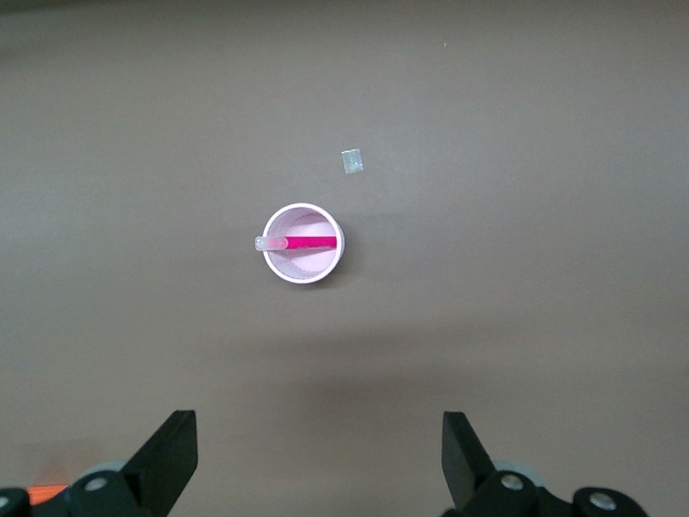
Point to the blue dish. I can't spot any blue dish.
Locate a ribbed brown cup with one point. I don't see any ribbed brown cup in this image.
If I'm looking through this camera, how far away is the point at (305, 145)? 55 cm
